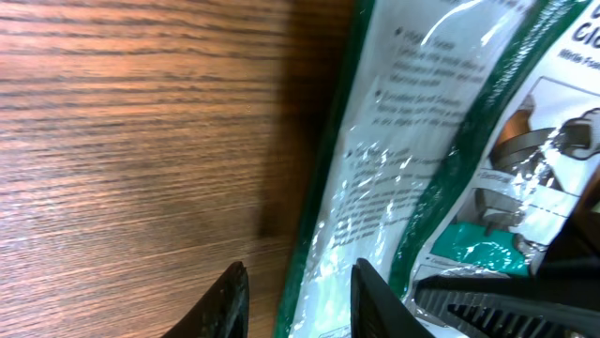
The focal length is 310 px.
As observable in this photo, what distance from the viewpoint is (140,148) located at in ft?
0.267

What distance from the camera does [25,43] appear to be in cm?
6.3

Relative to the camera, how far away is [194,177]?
9.1 centimetres

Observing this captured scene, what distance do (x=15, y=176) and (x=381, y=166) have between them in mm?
100

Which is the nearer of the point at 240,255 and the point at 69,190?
the point at 69,190

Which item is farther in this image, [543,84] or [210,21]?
[543,84]

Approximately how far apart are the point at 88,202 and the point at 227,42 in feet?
0.188

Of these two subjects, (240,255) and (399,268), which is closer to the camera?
(240,255)

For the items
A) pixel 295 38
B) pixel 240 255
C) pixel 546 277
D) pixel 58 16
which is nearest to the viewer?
pixel 58 16

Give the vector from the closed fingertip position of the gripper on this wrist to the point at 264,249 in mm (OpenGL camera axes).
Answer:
(-12, 4, -20)

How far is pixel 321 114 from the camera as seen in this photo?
97 mm

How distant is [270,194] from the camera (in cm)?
10.4

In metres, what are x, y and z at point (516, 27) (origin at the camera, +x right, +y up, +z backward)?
(0.066, 0.043, -0.091)

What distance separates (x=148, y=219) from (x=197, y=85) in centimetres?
4.3

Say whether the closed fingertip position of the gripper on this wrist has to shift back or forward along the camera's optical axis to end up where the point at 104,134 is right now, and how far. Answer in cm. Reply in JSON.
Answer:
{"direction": "back", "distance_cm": 1.9}

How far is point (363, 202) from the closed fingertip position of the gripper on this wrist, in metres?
0.034

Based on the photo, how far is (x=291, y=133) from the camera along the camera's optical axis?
96mm

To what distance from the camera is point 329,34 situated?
0.086 meters

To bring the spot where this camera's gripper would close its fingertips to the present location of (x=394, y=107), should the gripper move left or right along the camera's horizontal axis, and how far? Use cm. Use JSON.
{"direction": "right", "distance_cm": 2.9}

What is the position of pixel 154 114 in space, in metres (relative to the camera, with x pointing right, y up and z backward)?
(-0.038, 0.015, -0.079)

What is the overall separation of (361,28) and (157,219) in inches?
3.23

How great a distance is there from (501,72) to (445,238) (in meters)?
0.073

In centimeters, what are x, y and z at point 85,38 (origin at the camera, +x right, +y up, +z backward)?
(-4.7, 2.9, -6.6)

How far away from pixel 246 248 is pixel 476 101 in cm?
9.6

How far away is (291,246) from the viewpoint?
0.394 ft

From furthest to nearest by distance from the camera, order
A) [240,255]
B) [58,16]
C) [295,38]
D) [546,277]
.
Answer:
[546,277], [240,255], [295,38], [58,16]

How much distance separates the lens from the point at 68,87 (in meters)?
0.069
